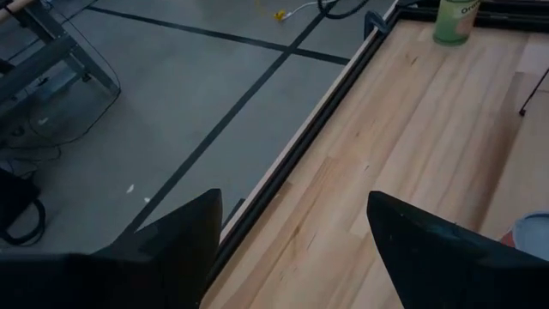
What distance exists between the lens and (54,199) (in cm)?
190.5

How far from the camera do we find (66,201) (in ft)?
6.12

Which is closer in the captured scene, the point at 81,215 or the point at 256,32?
the point at 81,215

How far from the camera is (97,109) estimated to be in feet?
7.95

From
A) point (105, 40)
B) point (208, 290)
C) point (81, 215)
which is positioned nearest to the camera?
point (208, 290)

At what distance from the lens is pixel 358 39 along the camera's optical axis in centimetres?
206.0

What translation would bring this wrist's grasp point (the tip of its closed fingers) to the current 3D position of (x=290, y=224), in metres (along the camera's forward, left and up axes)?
(0.323, -0.011, -0.085)

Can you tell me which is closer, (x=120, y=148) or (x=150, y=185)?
(x=150, y=185)

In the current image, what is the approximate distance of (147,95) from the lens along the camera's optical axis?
2.36m

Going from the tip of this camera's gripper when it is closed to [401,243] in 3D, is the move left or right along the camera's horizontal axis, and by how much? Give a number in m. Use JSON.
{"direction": "right", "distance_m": 0.028}

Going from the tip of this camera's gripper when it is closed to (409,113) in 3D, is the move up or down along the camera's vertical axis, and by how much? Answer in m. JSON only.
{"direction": "up", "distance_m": 0.097}

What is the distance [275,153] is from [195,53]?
1510 millimetres

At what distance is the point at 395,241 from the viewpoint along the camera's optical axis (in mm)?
88

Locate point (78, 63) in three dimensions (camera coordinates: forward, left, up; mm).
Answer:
(2352, 1696, 808)

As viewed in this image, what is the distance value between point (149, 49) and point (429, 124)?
3.02m

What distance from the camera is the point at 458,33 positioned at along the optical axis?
0.54m

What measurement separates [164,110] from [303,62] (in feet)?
3.75

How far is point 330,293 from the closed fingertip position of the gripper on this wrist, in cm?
30.6

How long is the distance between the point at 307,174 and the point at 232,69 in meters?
1.99

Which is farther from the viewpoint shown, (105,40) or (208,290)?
(105,40)

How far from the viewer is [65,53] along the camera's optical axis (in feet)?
6.72

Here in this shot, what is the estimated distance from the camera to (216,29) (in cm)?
272.3

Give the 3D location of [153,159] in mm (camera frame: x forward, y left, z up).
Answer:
(1899, 847, -12)

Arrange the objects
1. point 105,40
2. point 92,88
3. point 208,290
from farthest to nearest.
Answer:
point 105,40, point 92,88, point 208,290

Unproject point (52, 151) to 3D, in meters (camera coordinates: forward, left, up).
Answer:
(2.235, 1.821, 0.049)

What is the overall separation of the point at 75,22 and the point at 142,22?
121.1cm

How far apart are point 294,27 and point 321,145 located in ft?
7.18
